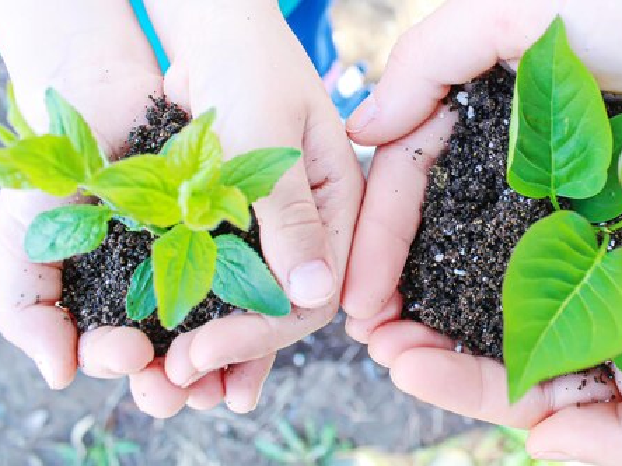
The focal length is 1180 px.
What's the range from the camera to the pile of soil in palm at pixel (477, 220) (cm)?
approximately 38.0 cm
